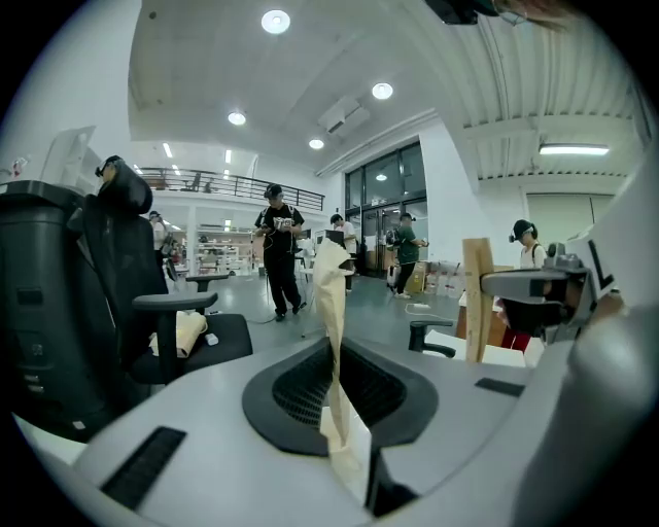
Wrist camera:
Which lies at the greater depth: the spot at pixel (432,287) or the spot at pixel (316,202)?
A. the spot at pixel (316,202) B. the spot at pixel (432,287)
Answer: A. the spot at pixel (316,202)
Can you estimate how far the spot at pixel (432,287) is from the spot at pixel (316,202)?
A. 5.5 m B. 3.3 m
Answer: A. 5.5 m
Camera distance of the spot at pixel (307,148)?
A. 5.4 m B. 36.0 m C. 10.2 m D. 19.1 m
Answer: A. 5.4 m
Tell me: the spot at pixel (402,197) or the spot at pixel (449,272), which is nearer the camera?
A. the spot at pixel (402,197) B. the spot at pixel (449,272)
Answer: B. the spot at pixel (449,272)
